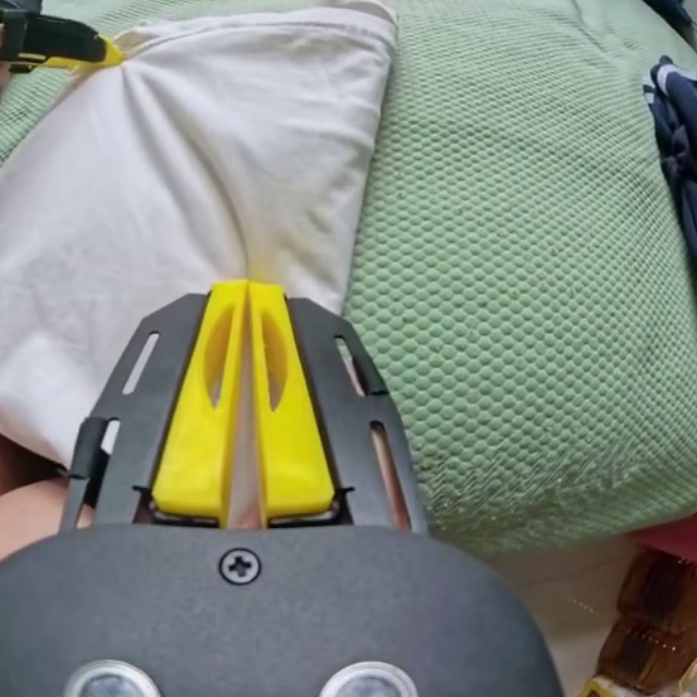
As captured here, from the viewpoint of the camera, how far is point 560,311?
0.204 m

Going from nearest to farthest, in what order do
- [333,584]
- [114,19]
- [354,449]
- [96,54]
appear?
[333,584]
[354,449]
[96,54]
[114,19]

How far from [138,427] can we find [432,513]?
18.2 cm

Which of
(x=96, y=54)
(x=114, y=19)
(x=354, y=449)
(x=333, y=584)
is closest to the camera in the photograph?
(x=333, y=584)

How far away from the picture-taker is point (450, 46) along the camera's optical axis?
246mm

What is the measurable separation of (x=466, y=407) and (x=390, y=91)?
0.744 ft

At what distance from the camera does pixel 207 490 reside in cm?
6.1

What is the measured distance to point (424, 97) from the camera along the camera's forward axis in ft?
0.743

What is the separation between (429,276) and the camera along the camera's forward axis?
0.200m

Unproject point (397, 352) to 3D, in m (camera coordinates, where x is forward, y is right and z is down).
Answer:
(0.192, 0.027, 0.002)

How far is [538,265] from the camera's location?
20.8 cm

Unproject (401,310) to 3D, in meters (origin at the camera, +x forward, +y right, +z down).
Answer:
(0.195, 0.030, -0.020)

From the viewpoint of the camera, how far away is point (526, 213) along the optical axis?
0.708ft

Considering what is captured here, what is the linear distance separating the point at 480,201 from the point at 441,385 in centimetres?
12.0

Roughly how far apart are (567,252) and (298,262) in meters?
0.180

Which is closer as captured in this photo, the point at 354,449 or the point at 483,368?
the point at 354,449

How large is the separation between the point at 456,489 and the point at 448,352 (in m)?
0.078

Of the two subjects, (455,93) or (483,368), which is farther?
(455,93)

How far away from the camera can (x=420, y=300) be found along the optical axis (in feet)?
0.647

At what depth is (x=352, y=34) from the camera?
0.201 metres

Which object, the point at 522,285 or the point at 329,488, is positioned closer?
the point at 329,488

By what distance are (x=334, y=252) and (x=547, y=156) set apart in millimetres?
194

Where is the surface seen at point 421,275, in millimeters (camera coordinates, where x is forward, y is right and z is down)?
(200, 43, -41)
